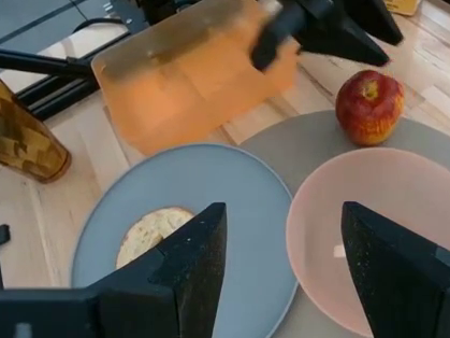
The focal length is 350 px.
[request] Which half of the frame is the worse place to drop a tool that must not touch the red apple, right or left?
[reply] Right.
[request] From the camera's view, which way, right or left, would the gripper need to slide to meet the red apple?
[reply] Right.
